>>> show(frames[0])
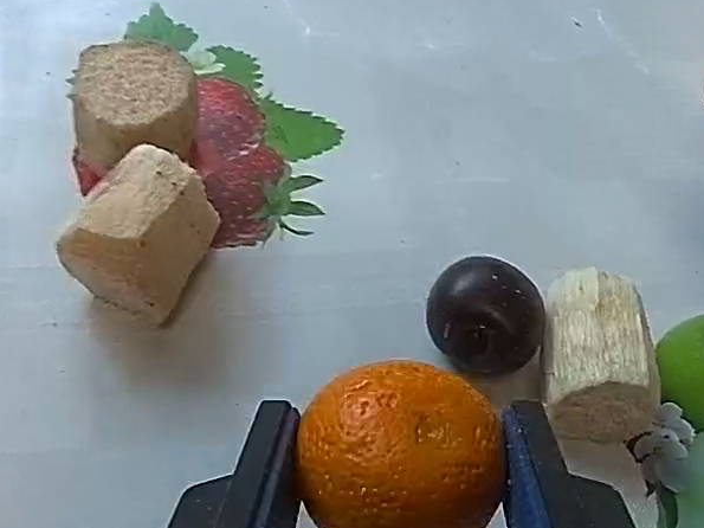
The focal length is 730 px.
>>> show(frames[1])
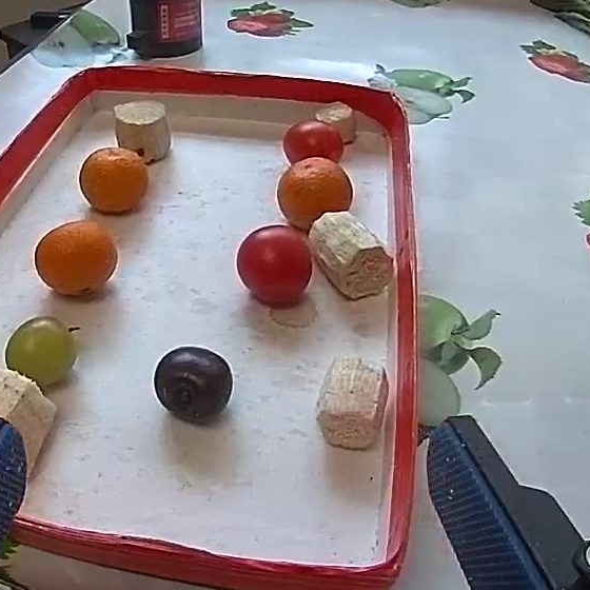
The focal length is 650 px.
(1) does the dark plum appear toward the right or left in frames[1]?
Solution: left
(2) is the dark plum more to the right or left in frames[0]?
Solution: right
